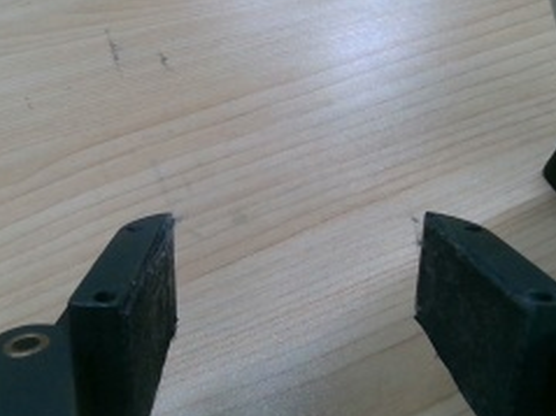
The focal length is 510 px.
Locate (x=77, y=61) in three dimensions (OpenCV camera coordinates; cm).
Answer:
(-9.6, -7.0, 23.8)

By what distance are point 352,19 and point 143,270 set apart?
0.702ft

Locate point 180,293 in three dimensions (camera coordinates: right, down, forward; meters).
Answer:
(-0.032, 0.028, 0.160)

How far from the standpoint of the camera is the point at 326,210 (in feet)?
0.594

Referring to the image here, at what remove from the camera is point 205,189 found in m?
0.188

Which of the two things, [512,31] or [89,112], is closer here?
[89,112]

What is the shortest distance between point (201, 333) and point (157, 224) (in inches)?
2.60

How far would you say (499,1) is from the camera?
0.265 metres

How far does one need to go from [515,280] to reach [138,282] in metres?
0.058

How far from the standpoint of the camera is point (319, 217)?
0.588 ft

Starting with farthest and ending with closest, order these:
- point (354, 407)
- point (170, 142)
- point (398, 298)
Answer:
1. point (170, 142)
2. point (398, 298)
3. point (354, 407)

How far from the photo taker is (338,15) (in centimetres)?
25.9

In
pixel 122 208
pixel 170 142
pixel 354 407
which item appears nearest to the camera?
pixel 354 407

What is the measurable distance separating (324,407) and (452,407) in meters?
0.035

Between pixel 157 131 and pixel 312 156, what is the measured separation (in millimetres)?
65

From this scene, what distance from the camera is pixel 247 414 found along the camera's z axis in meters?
0.137

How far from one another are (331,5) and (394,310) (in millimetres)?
172

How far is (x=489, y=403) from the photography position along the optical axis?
84 millimetres

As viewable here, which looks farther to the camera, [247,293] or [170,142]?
[170,142]

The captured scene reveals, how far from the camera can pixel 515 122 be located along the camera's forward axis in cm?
20.9

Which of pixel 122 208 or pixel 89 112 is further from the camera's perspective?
pixel 89 112

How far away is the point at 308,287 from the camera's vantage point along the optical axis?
0.162 m

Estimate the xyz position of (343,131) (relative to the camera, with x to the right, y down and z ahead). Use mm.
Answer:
(26, -31, 206)
